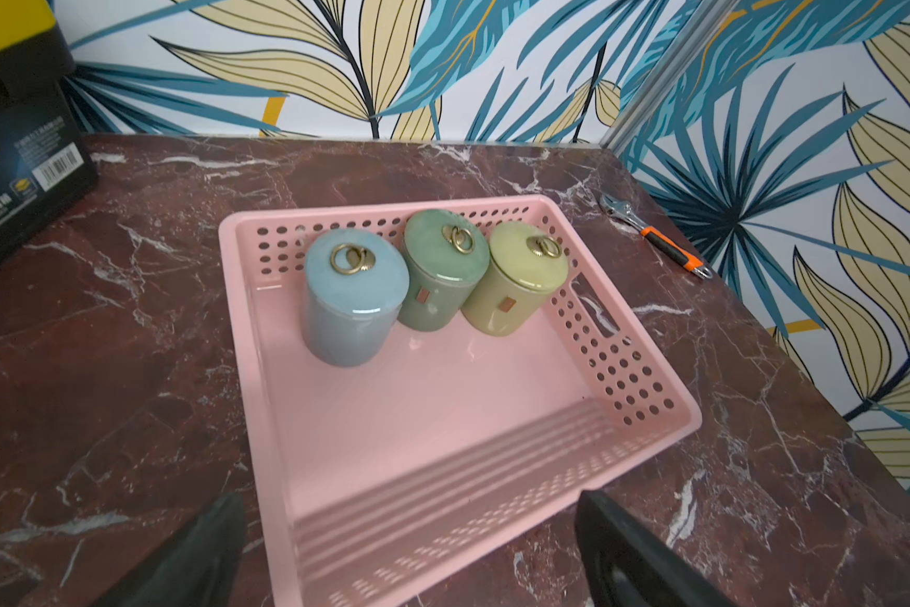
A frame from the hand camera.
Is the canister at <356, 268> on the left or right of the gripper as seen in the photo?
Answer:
left
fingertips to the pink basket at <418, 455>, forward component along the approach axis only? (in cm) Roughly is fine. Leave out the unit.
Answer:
15
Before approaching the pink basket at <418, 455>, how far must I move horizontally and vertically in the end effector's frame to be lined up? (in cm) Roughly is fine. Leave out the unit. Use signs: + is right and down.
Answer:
(1, 15)
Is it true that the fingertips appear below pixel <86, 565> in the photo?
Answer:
no
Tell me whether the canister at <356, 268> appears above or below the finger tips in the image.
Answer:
above
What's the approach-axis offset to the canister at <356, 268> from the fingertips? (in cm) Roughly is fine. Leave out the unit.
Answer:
17
